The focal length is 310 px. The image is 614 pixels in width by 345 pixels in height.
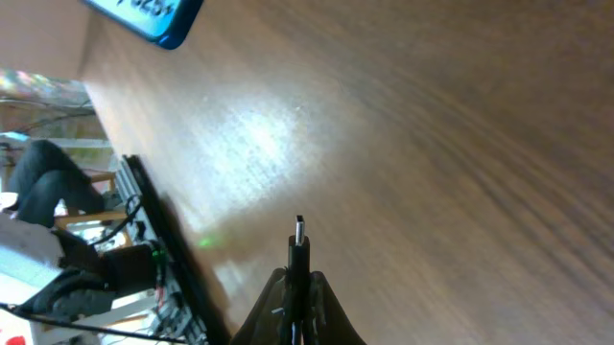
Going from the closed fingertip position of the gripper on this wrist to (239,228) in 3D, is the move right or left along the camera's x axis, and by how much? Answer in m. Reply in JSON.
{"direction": "left", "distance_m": 0.073}

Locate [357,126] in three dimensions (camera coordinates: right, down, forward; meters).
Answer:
(0.042, -0.035, 0.248)

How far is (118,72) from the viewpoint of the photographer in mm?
561

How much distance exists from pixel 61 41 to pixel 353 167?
0.727 m

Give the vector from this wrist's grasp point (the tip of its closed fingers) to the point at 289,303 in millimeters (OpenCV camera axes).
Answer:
(-3, -4, -21)

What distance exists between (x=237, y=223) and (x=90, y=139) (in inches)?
84.50

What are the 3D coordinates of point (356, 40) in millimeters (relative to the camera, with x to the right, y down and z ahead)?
(41, -104, 245)

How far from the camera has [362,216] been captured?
248mm

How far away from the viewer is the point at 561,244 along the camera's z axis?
0.553 ft

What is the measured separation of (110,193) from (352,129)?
1748 millimetres

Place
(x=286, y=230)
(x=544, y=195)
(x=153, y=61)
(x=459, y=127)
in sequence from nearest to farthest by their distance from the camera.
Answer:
1. (x=544, y=195)
2. (x=459, y=127)
3. (x=286, y=230)
4. (x=153, y=61)

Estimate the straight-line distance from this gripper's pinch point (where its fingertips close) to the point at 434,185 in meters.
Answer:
0.148

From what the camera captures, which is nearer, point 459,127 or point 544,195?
point 544,195

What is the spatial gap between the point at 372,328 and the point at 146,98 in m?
0.458

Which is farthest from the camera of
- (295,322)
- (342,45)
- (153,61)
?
(153,61)

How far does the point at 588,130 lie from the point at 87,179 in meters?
1.804

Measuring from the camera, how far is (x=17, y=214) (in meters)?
1.375

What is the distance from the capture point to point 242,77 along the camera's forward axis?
33.6 centimetres

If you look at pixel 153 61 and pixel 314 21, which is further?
pixel 153 61

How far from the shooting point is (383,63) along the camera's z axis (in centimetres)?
23.1

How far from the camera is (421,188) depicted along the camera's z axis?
21.7cm

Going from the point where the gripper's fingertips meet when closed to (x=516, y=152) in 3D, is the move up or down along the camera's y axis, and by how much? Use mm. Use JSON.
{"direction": "up", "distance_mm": 46}

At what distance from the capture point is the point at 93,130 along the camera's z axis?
2050mm

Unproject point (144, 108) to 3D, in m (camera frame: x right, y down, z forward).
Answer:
(-0.256, -0.101, 0.496)

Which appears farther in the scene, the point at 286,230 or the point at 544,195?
the point at 286,230

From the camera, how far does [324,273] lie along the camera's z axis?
0.899 feet

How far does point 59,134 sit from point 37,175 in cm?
67.7
